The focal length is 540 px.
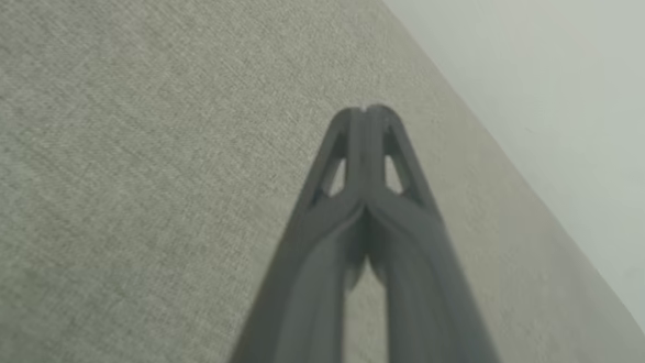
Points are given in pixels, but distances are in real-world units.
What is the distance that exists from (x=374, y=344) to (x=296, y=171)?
83 millimetres

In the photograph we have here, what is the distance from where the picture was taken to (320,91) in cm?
28.4

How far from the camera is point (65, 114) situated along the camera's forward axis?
0.176 m

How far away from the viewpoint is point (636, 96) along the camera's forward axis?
2.062ft

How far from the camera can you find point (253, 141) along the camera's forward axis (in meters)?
0.233

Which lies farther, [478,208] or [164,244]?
[478,208]

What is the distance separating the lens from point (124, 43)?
201 millimetres

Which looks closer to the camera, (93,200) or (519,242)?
(93,200)

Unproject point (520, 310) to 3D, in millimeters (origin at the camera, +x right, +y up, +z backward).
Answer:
(132, -86, -367)

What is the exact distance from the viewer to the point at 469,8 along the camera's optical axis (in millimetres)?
588

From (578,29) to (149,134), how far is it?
54.5cm

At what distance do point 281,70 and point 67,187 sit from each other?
123mm

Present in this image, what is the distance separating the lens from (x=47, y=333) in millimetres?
157

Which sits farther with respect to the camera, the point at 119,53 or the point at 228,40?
the point at 228,40

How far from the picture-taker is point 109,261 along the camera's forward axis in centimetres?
17.4

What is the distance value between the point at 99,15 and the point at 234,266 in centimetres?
10.2

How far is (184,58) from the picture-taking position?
22.0 cm

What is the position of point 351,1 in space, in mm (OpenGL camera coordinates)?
(19, 124, -360)

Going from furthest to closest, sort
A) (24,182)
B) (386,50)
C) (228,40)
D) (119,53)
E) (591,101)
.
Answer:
(591,101)
(386,50)
(228,40)
(119,53)
(24,182)

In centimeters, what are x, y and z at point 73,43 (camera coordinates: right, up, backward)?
(-8.3, 4.7, -18.6)

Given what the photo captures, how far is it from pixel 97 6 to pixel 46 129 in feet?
0.179

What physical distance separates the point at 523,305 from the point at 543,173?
42.4 centimetres

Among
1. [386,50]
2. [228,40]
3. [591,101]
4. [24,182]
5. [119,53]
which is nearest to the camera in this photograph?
[24,182]
